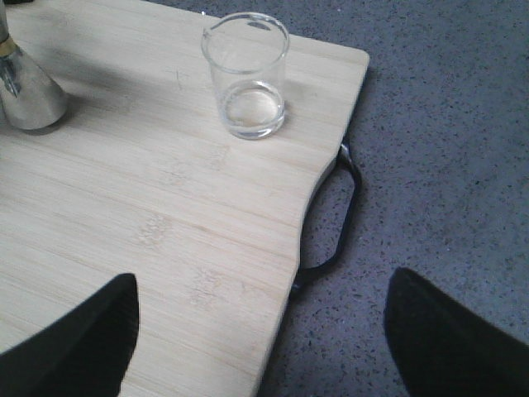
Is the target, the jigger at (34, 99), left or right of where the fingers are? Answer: Left.
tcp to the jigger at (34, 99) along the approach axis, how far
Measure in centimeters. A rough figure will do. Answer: About 16 centimeters.
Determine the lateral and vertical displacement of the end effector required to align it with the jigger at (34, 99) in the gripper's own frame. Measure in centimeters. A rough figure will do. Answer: 15 centimeters left / 3 centimeters up.
